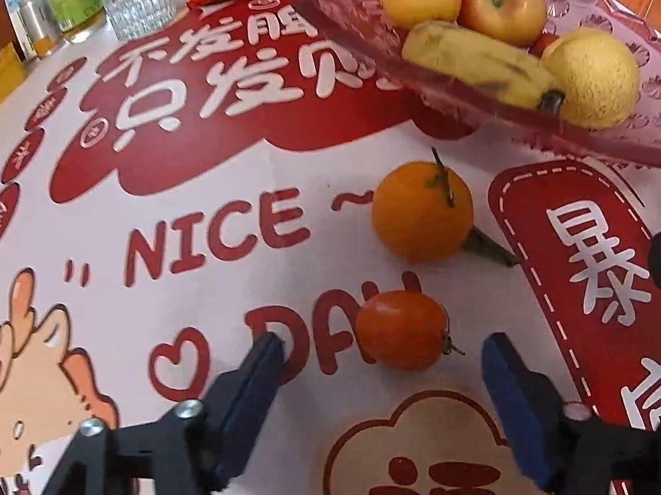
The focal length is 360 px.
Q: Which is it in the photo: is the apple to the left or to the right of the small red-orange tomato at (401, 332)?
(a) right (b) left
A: (a) right
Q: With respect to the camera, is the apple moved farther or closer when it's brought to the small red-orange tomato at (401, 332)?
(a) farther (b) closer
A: (b) closer
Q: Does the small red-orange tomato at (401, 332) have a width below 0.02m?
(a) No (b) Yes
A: (a) No
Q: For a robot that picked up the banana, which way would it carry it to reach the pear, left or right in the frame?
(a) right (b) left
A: (a) right
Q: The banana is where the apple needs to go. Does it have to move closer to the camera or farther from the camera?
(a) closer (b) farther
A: (a) closer
